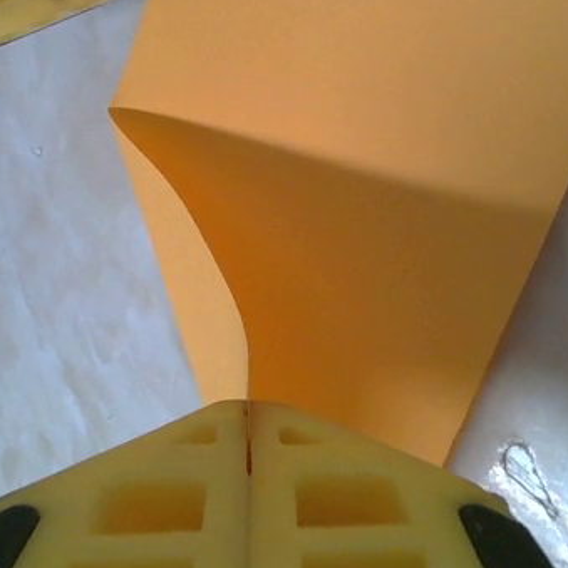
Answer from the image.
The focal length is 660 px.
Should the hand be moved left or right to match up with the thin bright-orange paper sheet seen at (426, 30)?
Right.

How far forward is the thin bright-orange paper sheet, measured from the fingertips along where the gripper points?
About 5.6 cm.

